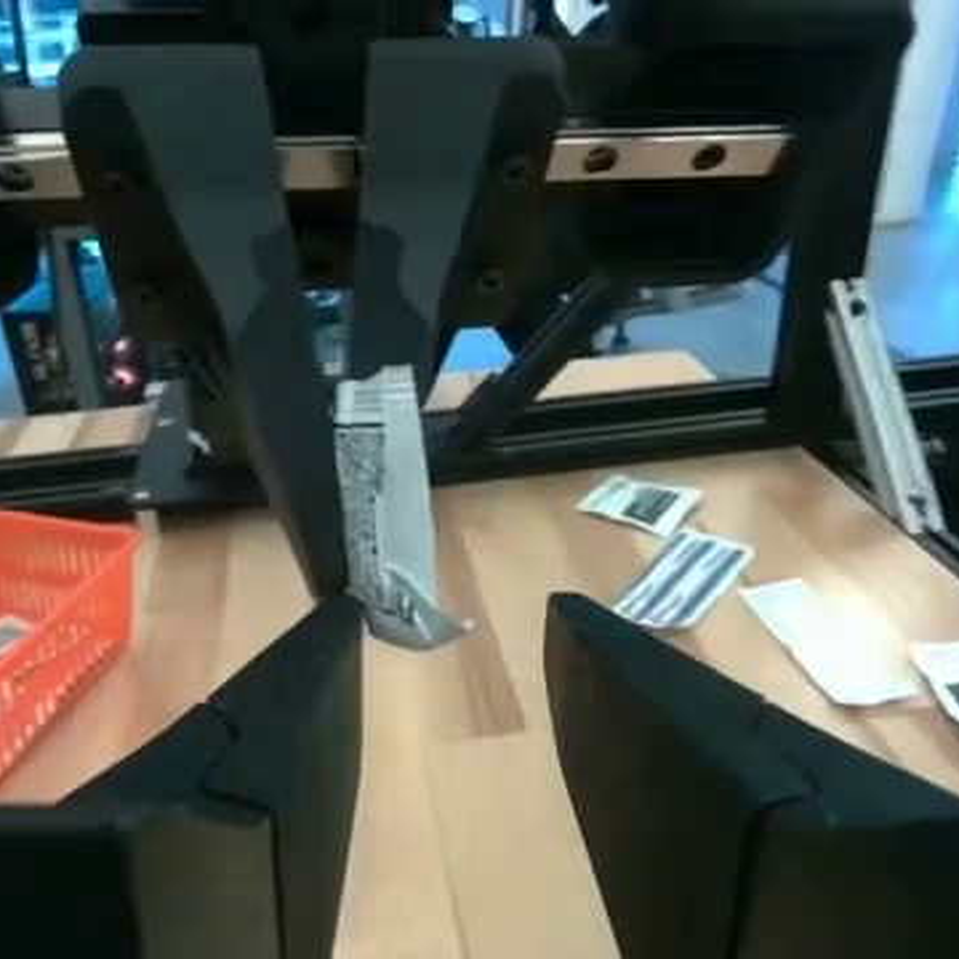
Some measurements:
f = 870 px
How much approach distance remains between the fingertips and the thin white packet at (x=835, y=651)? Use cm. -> 24.7
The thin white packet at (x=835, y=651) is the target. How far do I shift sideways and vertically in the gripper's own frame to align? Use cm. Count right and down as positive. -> (+19.6, +14.8)
